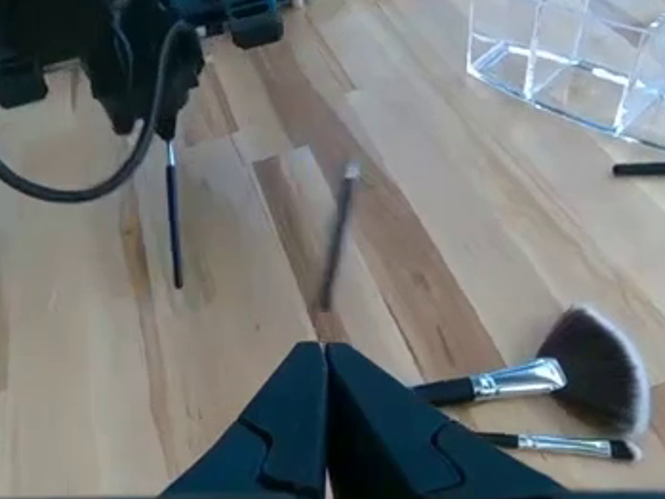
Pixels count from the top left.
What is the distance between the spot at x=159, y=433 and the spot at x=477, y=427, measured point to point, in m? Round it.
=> Close to 0.16 m.
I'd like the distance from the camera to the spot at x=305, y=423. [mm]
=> 73 mm from the camera.
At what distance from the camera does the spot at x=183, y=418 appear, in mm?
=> 323 mm, roughly.
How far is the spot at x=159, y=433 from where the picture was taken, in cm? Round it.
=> 32 cm, roughly.
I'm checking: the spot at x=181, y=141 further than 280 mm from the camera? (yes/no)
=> yes
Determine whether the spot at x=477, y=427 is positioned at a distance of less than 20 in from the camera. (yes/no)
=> yes
